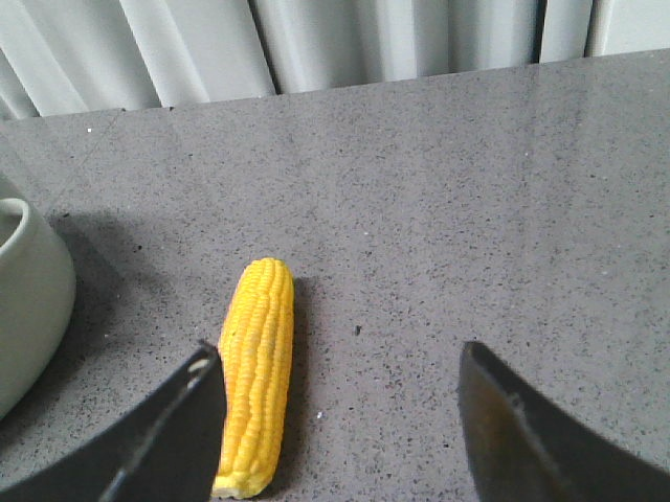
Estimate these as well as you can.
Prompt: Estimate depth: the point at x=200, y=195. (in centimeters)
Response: 50.8

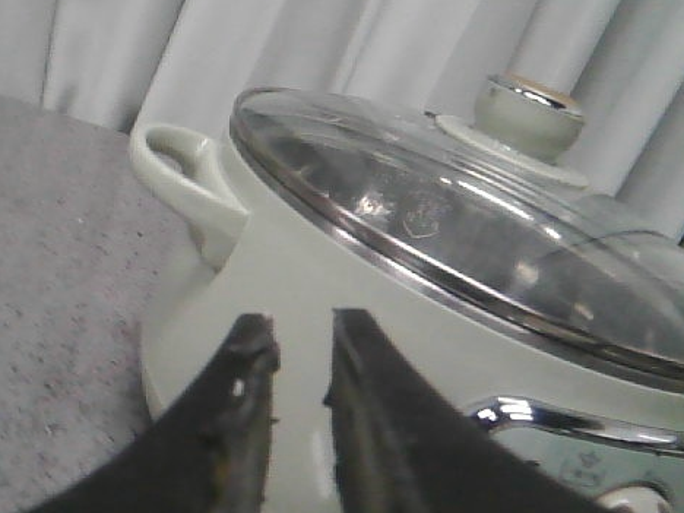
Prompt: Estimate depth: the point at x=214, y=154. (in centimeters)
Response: 29.2

